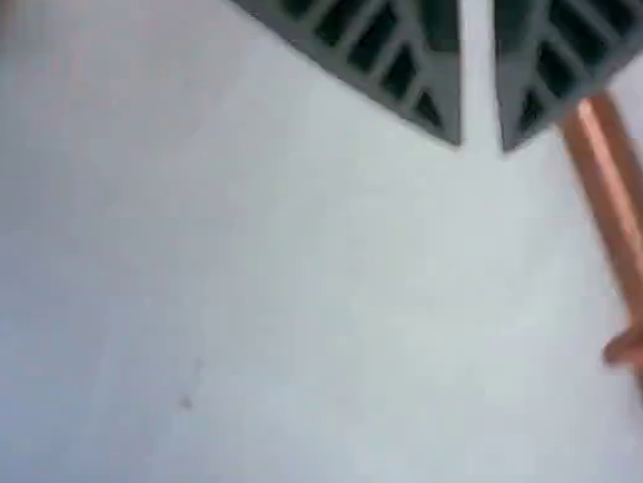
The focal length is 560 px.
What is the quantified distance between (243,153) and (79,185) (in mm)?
51

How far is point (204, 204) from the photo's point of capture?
0.591 ft

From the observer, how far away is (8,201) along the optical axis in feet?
0.54

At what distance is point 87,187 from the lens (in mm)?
170

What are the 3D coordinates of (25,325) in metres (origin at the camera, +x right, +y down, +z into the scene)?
(-0.094, 0.027, 0.174)

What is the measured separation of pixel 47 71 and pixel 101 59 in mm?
16

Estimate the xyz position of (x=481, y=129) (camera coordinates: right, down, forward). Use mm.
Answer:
(55, -38, 196)

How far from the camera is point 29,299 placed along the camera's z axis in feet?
0.57

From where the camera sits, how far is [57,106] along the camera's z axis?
6.43 inches

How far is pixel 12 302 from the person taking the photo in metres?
0.17

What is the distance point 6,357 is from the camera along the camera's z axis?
0.17 m

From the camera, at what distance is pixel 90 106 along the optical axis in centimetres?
16.6

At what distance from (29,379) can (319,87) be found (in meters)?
0.13
